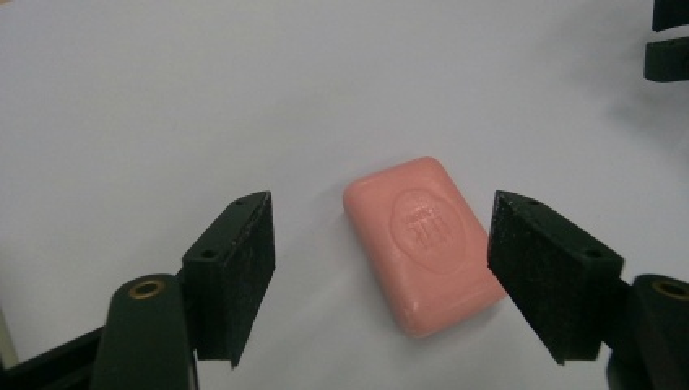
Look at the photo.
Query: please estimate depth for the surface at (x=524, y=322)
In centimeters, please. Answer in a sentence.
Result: The surface at (x=524, y=322) appears at a camera distance of 16.7 cm.
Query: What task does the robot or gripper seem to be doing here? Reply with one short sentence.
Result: It seems to be getting ready to pick up a bar of pink soap, or to have just let go of it.
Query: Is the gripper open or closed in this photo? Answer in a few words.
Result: It is open.
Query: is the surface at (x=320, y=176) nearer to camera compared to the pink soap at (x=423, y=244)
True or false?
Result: false
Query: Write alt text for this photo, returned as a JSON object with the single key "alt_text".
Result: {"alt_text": "A pink bar of soap with an oval emblem lies on a plain white surface between the dark jaws of an open gripper."}
